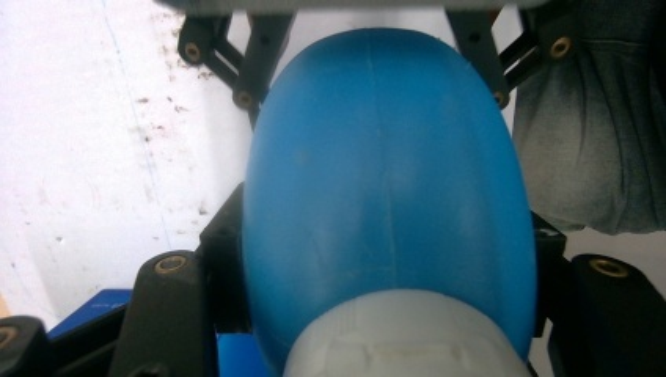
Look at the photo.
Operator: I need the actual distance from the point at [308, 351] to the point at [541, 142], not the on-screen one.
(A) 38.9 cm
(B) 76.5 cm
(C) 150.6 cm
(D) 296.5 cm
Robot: (A)
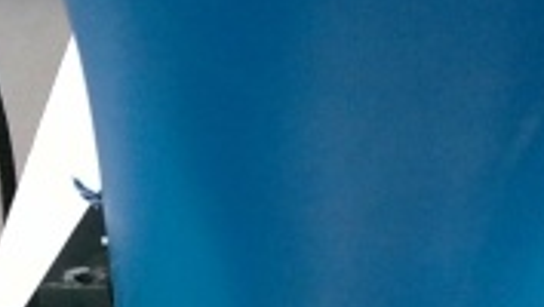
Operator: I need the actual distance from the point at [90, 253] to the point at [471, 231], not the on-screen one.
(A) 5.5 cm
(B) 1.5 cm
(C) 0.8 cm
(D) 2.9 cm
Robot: (A)
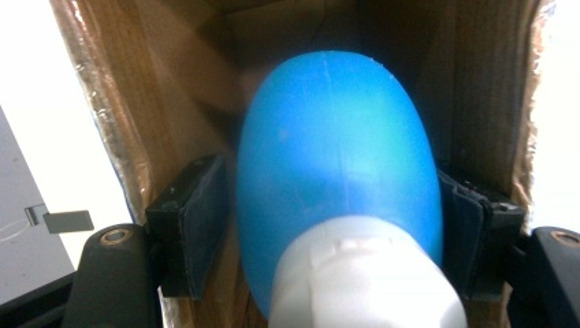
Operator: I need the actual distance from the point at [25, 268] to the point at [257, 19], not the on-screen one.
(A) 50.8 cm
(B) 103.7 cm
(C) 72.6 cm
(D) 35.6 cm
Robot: (D)
